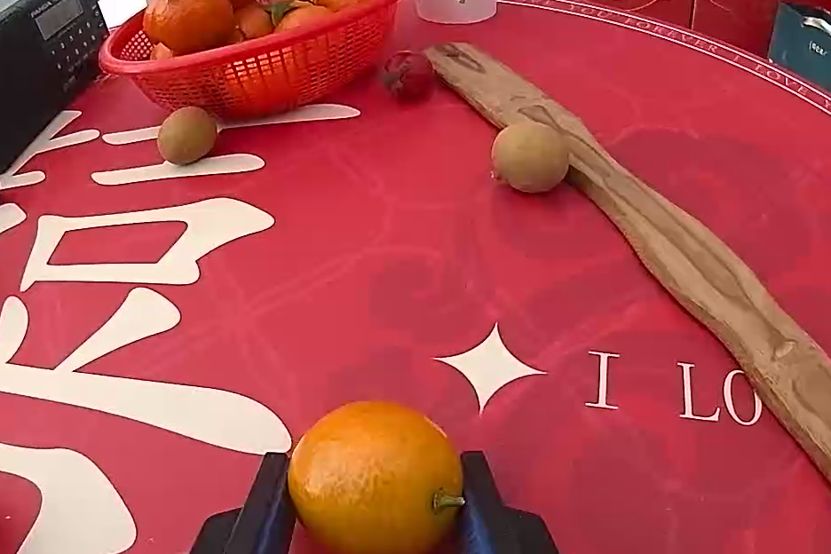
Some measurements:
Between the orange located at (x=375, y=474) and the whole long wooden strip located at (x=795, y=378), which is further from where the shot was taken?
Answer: My answer is the whole long wooden strip.
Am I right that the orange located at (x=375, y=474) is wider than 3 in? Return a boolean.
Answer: false
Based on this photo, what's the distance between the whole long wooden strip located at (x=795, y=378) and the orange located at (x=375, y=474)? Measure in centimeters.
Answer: About 12.0 cm, straight-line.
